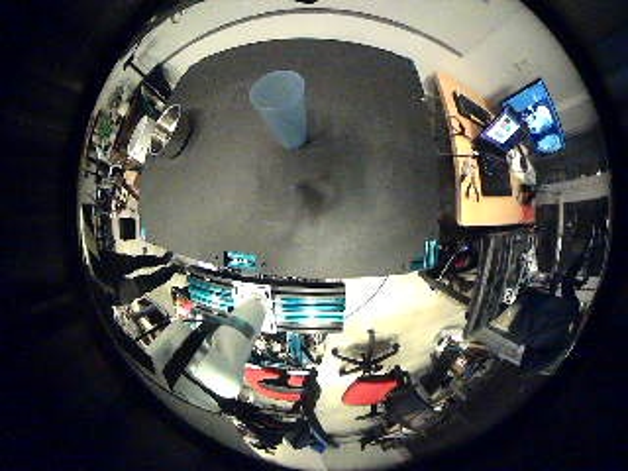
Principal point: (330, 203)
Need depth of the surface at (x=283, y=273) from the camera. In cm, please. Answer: 32.9 centimeters
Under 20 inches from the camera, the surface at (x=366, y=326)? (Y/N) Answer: N
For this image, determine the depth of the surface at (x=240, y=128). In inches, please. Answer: 13.6 inches
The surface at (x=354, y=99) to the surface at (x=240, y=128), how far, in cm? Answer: 35.1 centimeters
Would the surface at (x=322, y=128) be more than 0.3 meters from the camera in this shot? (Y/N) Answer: Y
